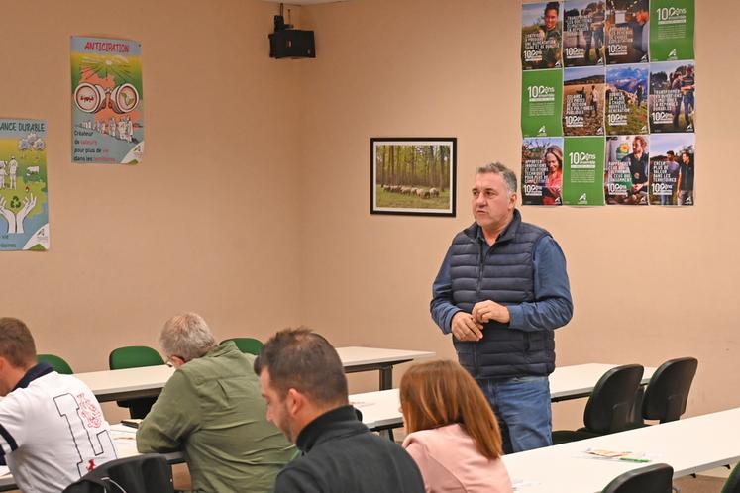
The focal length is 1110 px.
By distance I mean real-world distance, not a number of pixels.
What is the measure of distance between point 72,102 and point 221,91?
121cm

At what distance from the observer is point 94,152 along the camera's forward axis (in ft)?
24.2

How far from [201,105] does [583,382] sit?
139 inches

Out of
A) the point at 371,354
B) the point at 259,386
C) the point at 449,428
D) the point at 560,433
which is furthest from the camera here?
the point at 371,354

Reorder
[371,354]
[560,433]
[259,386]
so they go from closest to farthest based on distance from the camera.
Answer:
[259,386] → [560,433] → [371,354]

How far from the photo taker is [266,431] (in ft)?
13.5

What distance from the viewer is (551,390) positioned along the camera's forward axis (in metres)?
5.70

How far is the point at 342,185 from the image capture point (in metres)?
8.45

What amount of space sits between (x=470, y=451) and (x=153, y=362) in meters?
4.20

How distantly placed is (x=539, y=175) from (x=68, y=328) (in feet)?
10.7

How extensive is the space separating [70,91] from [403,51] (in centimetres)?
237

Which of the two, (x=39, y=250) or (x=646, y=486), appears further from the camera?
(x=39, y=250)

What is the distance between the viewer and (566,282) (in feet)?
14.6

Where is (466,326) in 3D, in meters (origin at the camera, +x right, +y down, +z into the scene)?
(0.38, 0.31, 4.36)

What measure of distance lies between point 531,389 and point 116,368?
9.98 ft

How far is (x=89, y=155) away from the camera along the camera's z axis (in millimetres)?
7363

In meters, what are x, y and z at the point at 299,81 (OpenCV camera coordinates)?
(-0.55, -1.28, 8.66)

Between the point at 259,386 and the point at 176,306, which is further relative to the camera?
the point at 176,306

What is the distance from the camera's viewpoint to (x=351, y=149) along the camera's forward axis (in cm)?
839

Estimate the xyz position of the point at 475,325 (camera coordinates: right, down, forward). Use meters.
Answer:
(0.41, 0.31, 4.36)

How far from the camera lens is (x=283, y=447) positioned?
4.14m

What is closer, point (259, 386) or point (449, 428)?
point (449, 428)

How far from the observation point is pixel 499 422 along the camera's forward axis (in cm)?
438
